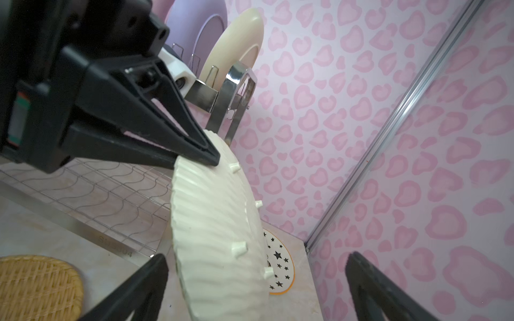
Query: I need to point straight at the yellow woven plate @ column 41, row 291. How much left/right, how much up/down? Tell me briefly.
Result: 31.3 centimeters left and 18.8 centimeters down, roughly.
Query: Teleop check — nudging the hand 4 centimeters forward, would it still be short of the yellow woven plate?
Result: yes
